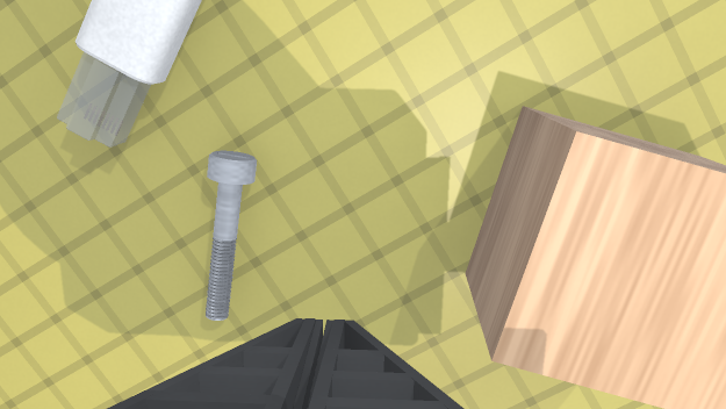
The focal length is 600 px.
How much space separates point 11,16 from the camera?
4.75 inches

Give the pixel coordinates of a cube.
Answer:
(610, 265)

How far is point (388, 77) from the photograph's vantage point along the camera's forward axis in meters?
0.120

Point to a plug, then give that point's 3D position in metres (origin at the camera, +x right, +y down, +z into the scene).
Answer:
(123,59), at (-0.044, -0.027, 0.110)

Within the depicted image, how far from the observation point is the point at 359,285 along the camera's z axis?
0.131 meters

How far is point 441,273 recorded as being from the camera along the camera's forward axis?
13.0 centimetres

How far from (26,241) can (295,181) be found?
6.2cm

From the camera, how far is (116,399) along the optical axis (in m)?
0.142

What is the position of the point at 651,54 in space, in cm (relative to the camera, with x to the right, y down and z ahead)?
(5.6, -2.9, 11.6)

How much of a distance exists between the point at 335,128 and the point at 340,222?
2.0 cm

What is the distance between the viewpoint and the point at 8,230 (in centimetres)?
13.3

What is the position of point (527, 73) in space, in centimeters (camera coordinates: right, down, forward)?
(3.2, -2.6, 11.8)

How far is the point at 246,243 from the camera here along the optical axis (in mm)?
130

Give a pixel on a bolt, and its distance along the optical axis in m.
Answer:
[227, 224], 0.122 m

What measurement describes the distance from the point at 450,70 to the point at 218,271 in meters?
0.062

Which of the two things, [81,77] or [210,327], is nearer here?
[81,77]

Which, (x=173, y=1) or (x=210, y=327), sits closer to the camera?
(x=173, y=1)

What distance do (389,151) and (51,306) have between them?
8.5 centimetres

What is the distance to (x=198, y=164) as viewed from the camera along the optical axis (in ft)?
0.414
